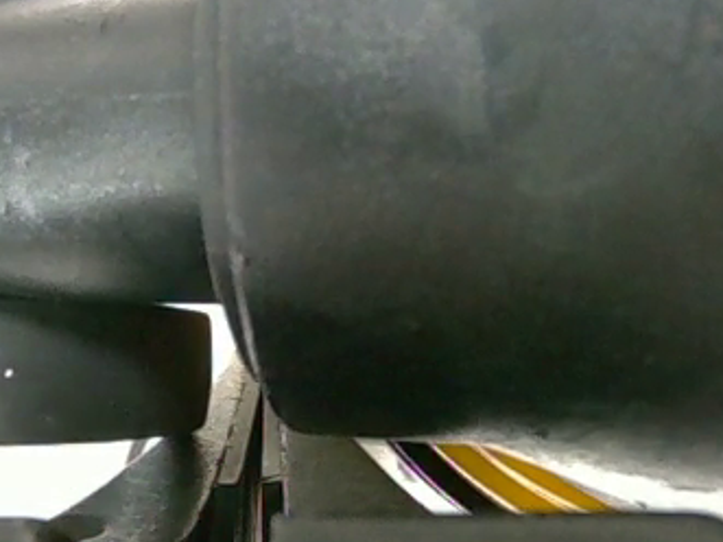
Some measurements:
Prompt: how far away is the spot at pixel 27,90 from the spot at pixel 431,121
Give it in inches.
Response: 1.5

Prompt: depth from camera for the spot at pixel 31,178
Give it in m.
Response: 0.073

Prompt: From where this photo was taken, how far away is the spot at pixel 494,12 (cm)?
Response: 5.9

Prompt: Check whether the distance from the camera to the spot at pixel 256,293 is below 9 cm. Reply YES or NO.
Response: YES

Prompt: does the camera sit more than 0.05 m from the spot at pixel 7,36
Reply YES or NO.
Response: YES

